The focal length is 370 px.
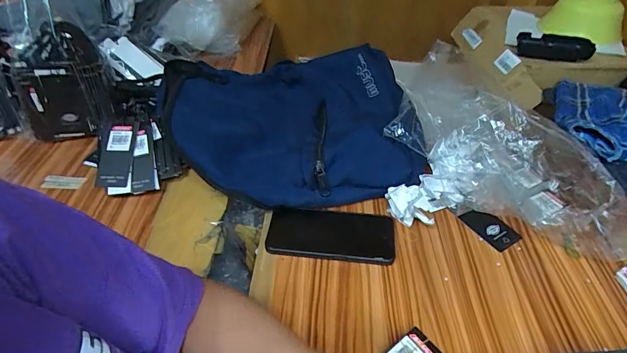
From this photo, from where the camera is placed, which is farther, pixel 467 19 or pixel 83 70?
pixel 467 19

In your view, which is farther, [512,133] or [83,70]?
[83,70]

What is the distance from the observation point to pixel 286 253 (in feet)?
1.610

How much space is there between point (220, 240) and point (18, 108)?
1.553 feet

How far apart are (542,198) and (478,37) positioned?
374mm

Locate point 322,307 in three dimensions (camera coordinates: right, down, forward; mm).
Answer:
(11, 156, 439)

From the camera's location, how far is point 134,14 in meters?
0.802

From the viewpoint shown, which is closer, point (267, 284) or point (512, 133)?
point (512, 133)

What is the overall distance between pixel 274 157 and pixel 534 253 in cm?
39.8

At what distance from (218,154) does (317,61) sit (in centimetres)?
31.8

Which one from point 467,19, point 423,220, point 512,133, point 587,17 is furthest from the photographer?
point 467,19

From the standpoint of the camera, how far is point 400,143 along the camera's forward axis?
55.4 centimetres

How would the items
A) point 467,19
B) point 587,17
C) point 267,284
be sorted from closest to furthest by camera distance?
point 267,284 < point 587,17 < point 467,19

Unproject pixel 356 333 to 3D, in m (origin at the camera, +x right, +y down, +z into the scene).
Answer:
(0.048, 0.175, 0.414)

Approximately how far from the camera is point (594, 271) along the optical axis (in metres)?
0.480

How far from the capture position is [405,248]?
504 mm

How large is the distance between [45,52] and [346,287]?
1.911 feet

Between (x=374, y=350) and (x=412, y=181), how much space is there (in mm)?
257

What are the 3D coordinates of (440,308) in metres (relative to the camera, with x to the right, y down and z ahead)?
(0.150, 0.156, 0.438)

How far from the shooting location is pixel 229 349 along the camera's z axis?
0.307m

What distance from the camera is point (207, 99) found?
0.633 meters

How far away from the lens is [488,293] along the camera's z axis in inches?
17.82

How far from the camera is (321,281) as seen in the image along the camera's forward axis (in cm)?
46.5
